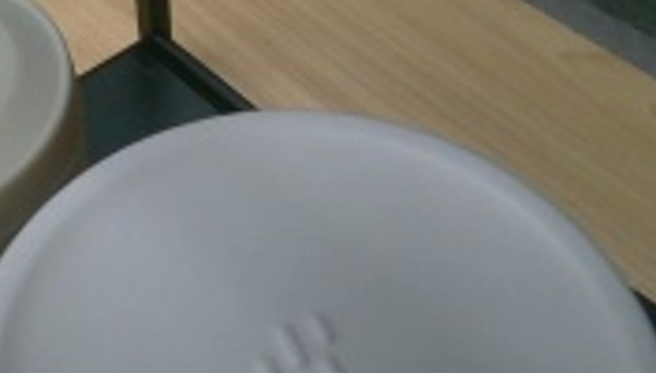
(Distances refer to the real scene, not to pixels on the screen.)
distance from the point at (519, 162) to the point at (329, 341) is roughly 10.6 in
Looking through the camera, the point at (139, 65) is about 12.6 in away.
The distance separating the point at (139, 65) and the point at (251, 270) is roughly 10.2 in.
